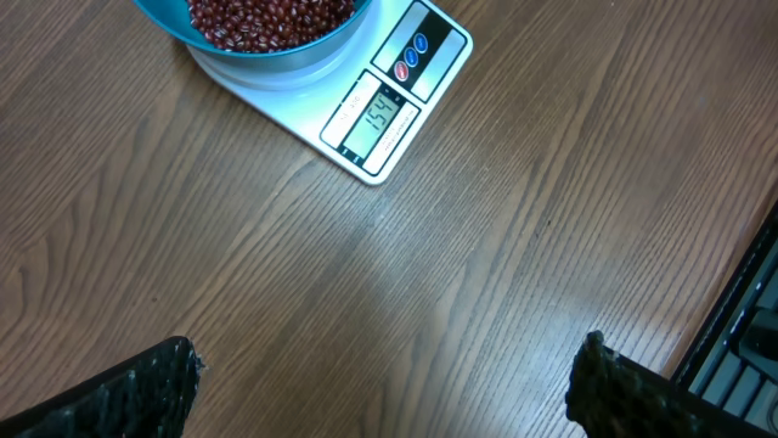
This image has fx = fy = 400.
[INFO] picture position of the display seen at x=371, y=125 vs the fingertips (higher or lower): higher
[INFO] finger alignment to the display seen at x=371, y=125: left: 0.6 inches, up: 0.1 inches
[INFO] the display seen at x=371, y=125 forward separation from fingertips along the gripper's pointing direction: 9.5 inches
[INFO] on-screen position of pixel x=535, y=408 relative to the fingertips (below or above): below
